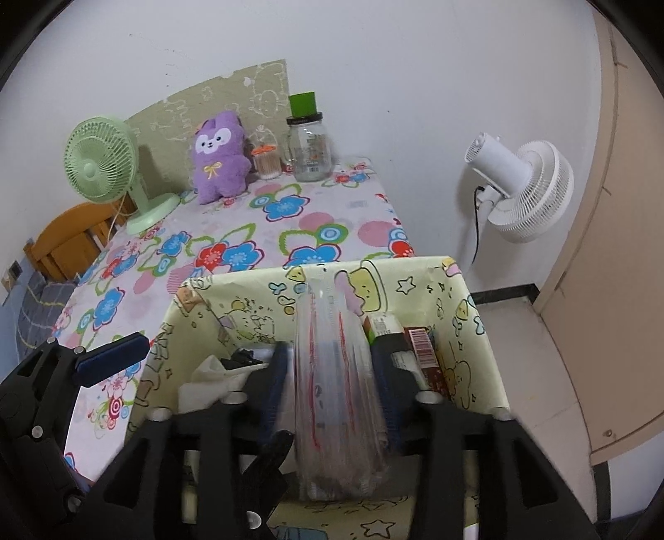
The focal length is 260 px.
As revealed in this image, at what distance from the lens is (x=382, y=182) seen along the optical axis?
0.64 metres

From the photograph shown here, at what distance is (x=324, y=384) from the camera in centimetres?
10.8

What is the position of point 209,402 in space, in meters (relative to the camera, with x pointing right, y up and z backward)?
(-0.069, -0.067, -0.123)

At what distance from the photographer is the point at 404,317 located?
0.18 meters

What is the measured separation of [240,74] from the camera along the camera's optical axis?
16.37 inches

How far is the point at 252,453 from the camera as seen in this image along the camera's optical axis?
0.214 ft

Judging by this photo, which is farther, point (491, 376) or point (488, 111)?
point (488, 111)

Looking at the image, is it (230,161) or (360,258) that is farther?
(230,161)

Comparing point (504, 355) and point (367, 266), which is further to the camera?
point (504, 355)

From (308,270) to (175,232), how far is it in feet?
1.36

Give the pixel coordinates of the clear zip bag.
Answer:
[336, 374]

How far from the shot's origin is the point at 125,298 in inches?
12.61

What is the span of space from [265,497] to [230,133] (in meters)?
0.60

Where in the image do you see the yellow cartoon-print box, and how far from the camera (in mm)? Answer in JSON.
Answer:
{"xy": [469, 332], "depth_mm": 120}

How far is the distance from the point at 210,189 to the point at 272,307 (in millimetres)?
435

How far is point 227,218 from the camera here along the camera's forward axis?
0.43 meters

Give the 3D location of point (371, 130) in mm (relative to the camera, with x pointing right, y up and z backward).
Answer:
(102, 378, -540)

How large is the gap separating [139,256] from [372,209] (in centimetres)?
45.2

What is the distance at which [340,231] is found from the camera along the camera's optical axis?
35.6 centimetres
